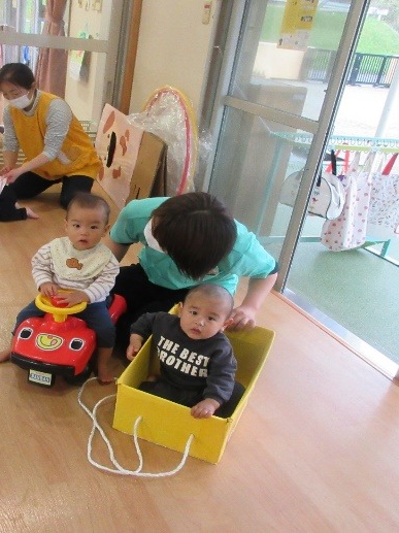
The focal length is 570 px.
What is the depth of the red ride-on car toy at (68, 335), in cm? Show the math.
Edge pixels: (11, 361), (124, 299)
Actual span ≈ 38.9 cm
Span in pixels = √((124 - 11)² + (361 - 299)²) = 129 px
Depth = focal length · actual span / span in pixels = 570 · 38.9 / 129 = 171.9 cm
